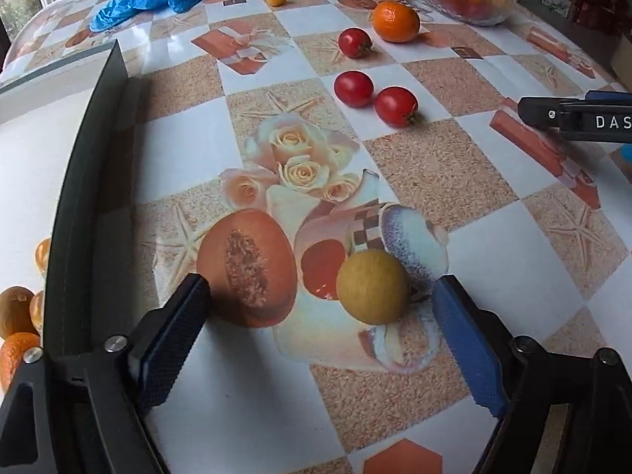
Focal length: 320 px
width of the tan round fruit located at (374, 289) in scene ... 2.4 cm
